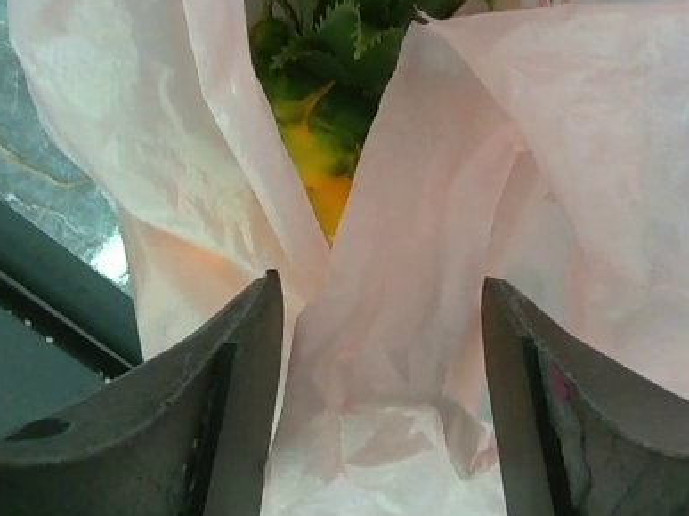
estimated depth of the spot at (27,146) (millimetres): 275
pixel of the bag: (679,175)
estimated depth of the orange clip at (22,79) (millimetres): no orange clip in view
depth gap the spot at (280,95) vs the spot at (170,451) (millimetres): 115
